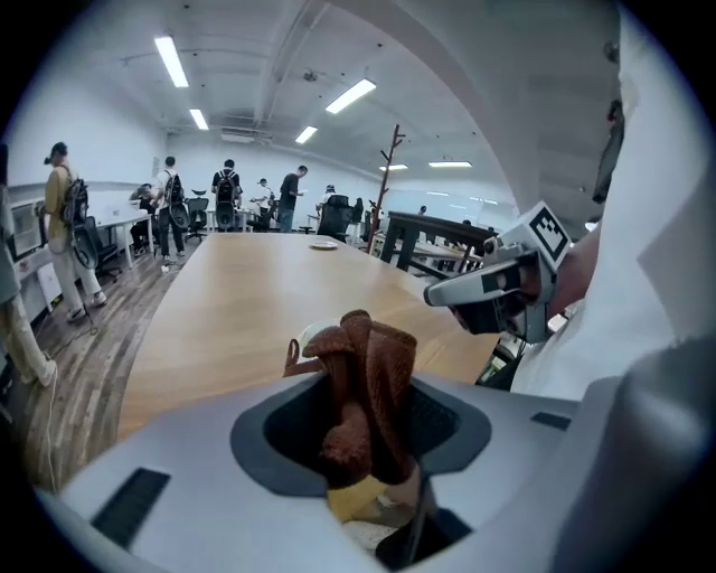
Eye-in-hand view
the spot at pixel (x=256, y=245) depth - 0.68 m
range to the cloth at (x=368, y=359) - 0.09 m
